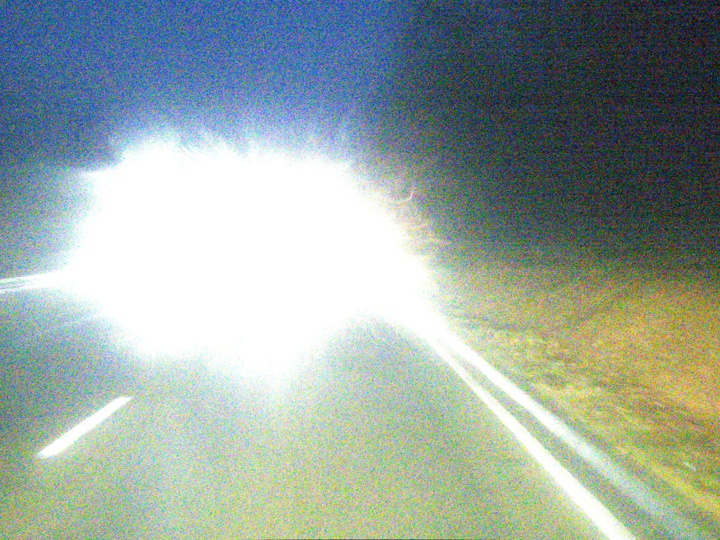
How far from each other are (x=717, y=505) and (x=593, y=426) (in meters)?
3.91

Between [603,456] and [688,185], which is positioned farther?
[688,185]

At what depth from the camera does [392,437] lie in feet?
39.3

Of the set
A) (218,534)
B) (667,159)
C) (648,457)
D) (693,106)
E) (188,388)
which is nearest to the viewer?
(218,534)

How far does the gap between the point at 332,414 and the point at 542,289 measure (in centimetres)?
2009

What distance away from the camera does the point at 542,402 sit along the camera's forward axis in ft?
48.2

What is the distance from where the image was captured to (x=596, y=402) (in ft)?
44.6

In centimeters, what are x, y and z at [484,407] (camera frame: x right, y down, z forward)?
(117, 128, 1449)

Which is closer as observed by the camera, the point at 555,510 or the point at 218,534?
the point at 218,534

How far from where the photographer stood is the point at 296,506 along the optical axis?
9013mm

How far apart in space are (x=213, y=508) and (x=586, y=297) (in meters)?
20.0

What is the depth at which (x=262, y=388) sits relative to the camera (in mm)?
15816

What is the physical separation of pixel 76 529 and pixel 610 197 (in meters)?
30.9

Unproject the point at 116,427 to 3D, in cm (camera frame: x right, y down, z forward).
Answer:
(-203, 131, 1286)

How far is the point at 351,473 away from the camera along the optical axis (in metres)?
10.2

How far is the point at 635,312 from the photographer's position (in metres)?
21.0

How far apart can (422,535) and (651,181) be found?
2493 cm

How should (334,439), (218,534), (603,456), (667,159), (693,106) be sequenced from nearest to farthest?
(218,534) → (603,456) → (334,439) → (693,106) → (667,159)

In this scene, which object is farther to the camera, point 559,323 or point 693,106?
point 693,106

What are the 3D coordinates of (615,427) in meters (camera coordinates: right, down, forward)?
(1.94, 1.19, 11.75)

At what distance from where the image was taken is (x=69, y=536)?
7964mm

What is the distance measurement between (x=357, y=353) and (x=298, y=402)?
20.7 feet

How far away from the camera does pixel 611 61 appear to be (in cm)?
3787
